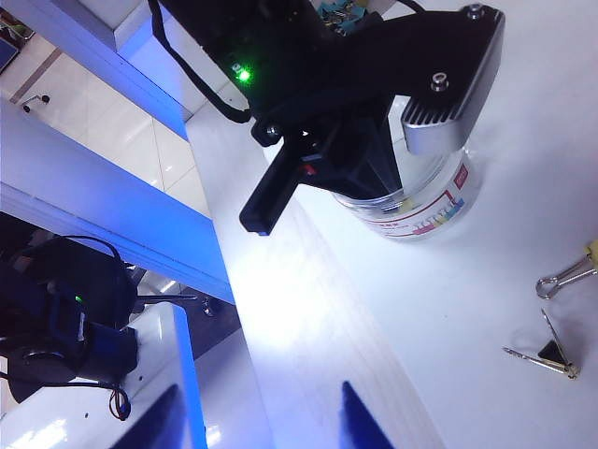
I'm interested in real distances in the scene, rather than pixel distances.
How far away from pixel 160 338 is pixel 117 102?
2.768 meters

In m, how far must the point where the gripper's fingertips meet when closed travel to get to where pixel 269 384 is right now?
0.332

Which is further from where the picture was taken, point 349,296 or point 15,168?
point 15,168

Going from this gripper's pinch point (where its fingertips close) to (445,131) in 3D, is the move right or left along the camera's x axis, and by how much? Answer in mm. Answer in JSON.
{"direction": "right", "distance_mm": 65}

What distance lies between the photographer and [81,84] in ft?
11.219

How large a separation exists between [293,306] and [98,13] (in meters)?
0.462

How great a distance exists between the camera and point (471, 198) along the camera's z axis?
299 millimetres

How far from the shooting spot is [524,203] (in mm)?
281

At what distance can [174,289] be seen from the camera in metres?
1.683

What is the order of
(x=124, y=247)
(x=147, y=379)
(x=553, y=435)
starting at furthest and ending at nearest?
(x=124, y=247) > (x=147, y=379) > (x=553, y=435)

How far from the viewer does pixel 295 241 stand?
0.459 meters

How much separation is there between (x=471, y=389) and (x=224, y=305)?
1.289 meters

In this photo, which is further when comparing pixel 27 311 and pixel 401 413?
pixel 27 311

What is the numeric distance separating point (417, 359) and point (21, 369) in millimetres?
394

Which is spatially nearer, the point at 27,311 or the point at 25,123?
the point at 27,311

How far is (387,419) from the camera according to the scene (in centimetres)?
33.0

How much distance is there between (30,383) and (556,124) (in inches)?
21.11

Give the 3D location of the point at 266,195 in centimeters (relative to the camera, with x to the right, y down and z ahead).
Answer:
(-1.9, -1.4, 21.2)

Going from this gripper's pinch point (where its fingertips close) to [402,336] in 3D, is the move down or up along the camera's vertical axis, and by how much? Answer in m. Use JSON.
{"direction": "down", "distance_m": 0.041}

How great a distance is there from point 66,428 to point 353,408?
40.0 centimetres

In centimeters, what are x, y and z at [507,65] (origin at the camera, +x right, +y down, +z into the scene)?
(15.8, -12.2, 33.1)

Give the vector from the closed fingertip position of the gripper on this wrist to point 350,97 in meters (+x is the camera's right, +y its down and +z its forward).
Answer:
(0.031, -0.096, 0.105)

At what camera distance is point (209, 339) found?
1.455m

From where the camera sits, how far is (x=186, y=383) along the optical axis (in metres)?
0.460

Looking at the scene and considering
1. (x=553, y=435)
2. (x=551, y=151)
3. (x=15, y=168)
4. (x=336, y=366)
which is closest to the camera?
(x=553, y=435)

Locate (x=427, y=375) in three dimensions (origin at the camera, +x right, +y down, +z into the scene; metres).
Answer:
(0.079, 0.098, 0.273)

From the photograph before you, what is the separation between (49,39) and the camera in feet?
1.804
